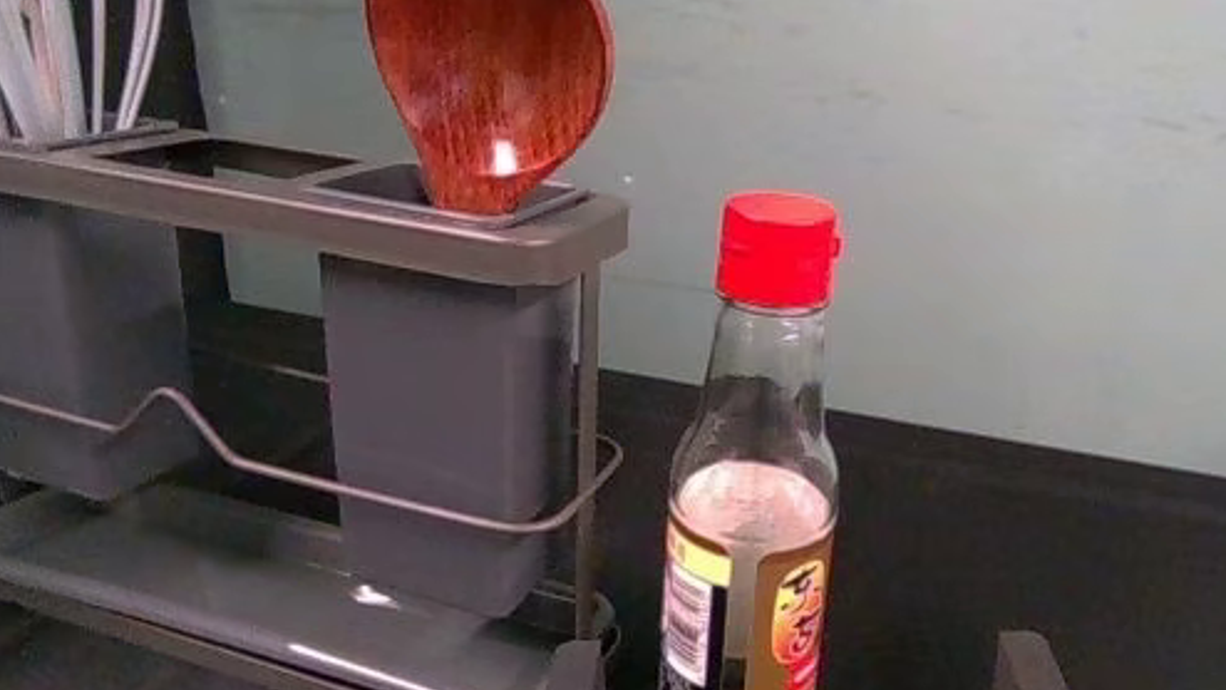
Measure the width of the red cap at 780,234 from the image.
Somewhere near 2.8 cm.
